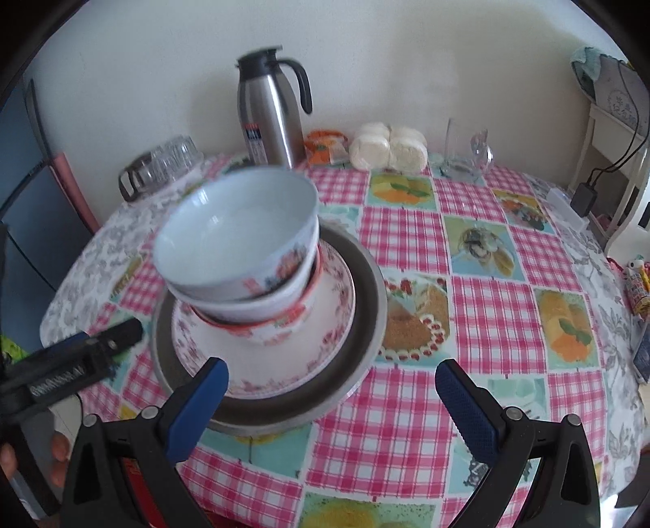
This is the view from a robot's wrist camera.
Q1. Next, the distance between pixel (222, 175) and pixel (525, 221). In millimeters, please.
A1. ~648 mm

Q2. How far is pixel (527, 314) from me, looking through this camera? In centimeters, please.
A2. ~23.3 cm

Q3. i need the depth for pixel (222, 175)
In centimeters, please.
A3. ~51.5 cm

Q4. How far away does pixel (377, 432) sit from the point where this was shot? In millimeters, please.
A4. ~188 mm

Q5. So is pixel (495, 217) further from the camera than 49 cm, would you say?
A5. no

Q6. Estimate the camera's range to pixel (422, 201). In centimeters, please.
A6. ~37.0 cm

